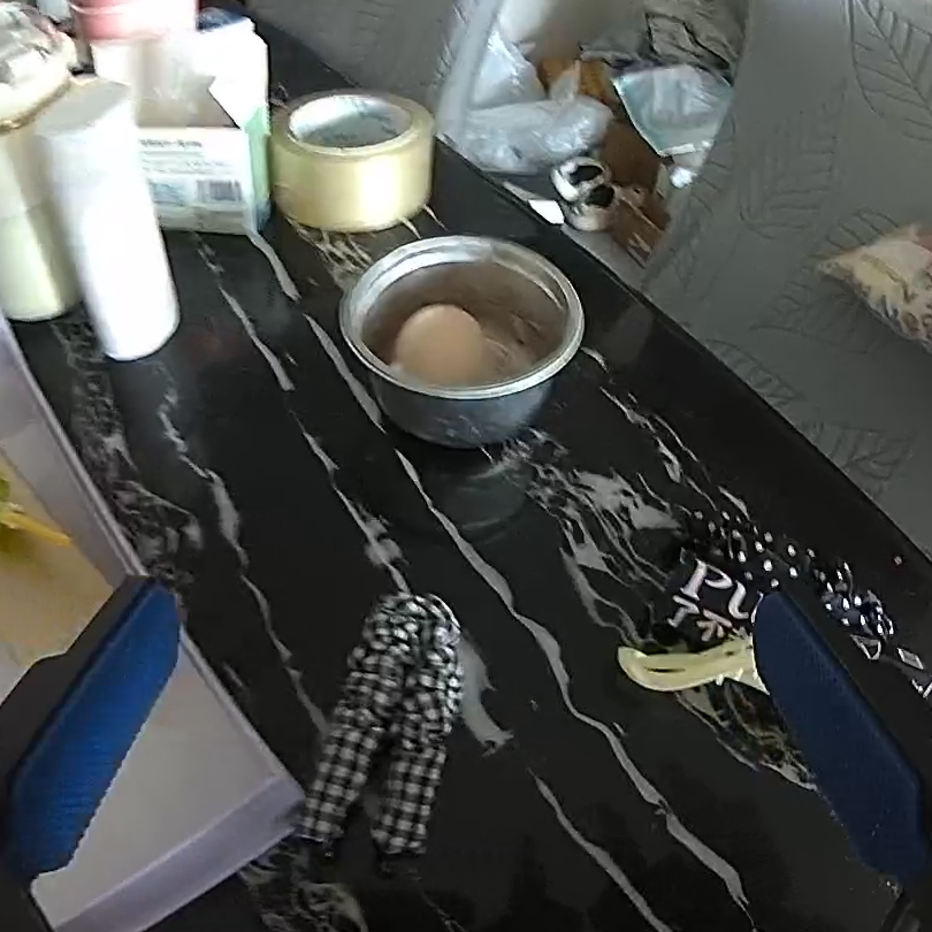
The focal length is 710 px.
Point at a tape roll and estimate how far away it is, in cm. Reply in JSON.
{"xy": [350, 158], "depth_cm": 38.4}
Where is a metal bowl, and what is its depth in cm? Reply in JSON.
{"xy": [522, 298], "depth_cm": 31.6}
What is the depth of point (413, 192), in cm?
42.0
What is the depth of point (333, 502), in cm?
28.4
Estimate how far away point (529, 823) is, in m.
0.200
